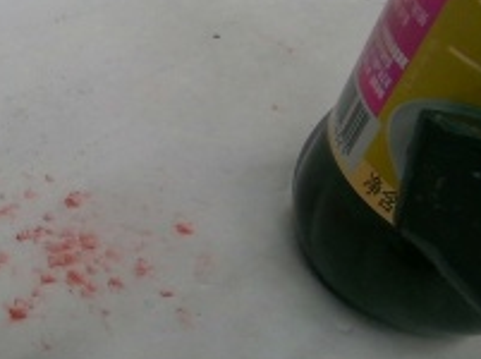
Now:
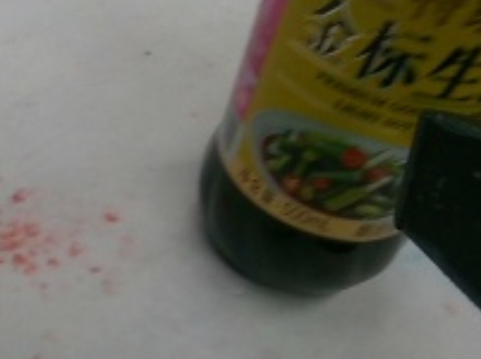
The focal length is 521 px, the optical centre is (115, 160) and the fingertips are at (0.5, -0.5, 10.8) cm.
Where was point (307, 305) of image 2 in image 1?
[433, 348]
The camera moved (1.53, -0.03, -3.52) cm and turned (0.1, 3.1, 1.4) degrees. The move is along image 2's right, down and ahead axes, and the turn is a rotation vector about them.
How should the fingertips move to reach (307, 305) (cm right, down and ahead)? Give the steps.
In image 1: (433, 348)
Lens distortion: small
Without the rotation = (433, 348) rotated by (-0.1, -3.1, -1.4) degrees = (400, 336)
Shift in x = 400 − 307 = 93 px
Pixels from centre = 400 − 115 = 285 px
Depth = (focal length × move right − pixels from centre × move ahead) / shift = (521 × 1.53 − 285 × (-3.52)) / 93 = (797.13 − (-1003.2)) / 93 = 1800.33 / 93 = 19.4 cm
Right of the camera = (x − centre x) × depth / focal length = (307 − 115) × 19.4 / 521 = 7.1 cm
Down from the camera = (y − centre y) × depth / focal length = (305 − 160) × 19.4 / 521 = 5.4 cm
Offset = (right, down, depth) − fingertips = (7.1, 5.4, 19.4) − (0.5, -0.5, 10.8) = (6.6, 5.9, 8.6) cm
Would closing now pinch that exact spot? no
